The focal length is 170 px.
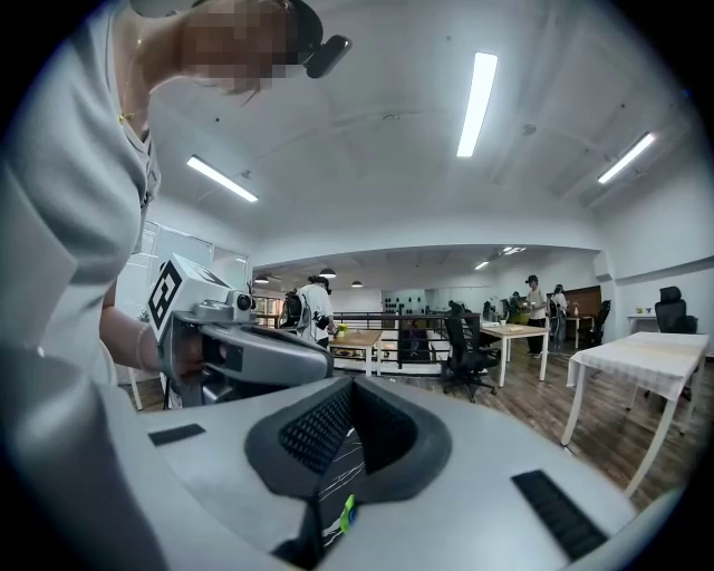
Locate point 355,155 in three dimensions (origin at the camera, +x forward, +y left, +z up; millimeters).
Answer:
(2098, 3, 2054)

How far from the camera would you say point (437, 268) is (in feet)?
14.405

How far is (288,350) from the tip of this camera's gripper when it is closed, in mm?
42

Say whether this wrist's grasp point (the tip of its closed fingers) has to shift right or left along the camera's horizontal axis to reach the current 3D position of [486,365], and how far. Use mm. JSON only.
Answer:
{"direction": "right", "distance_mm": 1558}

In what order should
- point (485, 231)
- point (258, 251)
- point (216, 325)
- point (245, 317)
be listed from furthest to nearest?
point (258, 251) > point (485, 231) > point (245, 317) > point (216, 325)

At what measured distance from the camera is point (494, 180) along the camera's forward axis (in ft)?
7.073

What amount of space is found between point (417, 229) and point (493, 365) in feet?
7.261

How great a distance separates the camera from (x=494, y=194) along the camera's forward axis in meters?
2.199

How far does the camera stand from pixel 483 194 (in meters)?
2.247

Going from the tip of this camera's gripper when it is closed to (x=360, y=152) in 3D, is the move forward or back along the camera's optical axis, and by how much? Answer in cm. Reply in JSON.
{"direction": "forward", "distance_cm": 193.3}

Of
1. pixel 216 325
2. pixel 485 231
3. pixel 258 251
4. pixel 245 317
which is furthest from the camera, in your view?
pixel 258 251

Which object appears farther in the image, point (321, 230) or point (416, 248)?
point (321, 230)

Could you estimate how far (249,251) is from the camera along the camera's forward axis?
133.45 inches

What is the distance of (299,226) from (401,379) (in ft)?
10.647

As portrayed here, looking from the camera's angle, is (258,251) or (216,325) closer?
(216,325)

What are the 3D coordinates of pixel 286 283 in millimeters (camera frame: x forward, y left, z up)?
(5070, 2172, 313)

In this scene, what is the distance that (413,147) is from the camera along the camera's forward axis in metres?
1.898

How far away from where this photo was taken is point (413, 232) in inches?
100.57

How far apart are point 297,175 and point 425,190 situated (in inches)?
85.10

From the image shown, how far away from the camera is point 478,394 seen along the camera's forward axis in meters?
1.614

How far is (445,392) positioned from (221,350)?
2453 millimetres

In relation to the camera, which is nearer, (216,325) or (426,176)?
(216,325)

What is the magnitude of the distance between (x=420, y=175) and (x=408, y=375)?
326.8 centimetres

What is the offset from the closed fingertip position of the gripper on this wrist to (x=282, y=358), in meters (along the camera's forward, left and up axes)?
(-0.002, 0.042, 0.009)

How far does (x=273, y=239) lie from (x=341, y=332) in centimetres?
248.3

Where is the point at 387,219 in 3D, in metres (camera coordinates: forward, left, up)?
(2.658, -0.536, 1.248)

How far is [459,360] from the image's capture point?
1.734 meters
